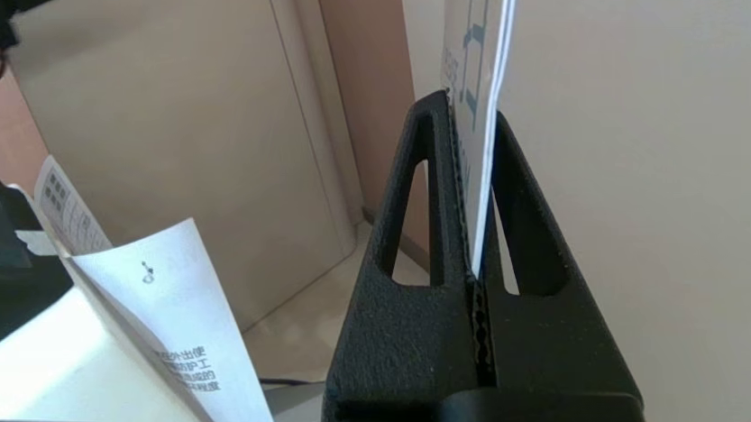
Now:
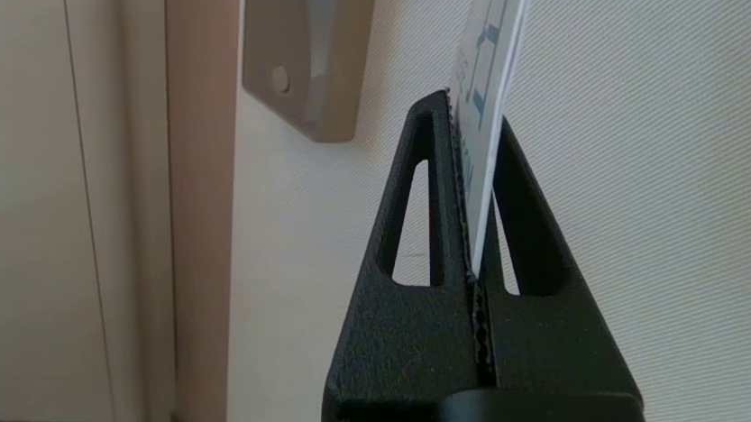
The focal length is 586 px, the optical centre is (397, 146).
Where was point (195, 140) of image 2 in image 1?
out of view
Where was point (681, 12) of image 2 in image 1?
out of view
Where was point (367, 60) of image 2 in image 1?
out of view
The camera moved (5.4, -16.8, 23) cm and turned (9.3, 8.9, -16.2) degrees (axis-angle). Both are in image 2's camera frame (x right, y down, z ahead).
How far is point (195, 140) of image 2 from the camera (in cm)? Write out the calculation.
In image 1: out of view, so can't triangulate
Depth: about 54.2 cm
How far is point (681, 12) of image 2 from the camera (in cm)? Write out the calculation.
In image 1: out of view, so can't triangulate
Depth: about 16.1 cm
